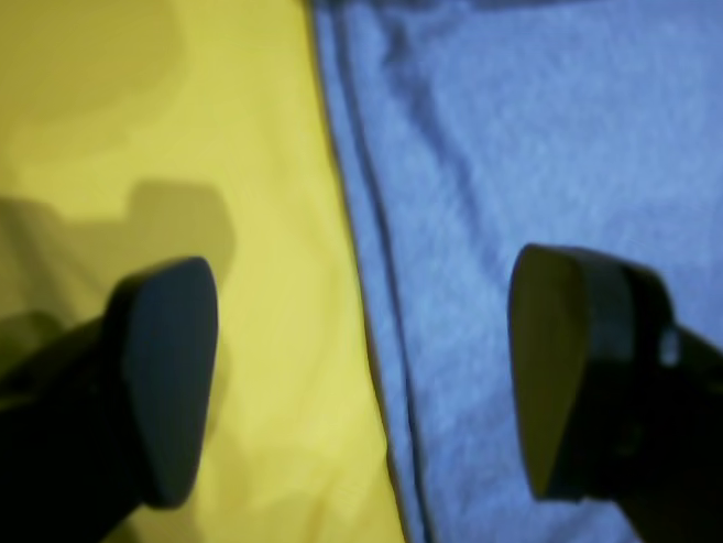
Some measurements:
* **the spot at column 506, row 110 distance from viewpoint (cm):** 27.6
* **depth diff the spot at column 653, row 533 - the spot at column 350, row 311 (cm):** -16.1
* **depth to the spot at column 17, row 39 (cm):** 19.9
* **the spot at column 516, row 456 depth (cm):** 26.6
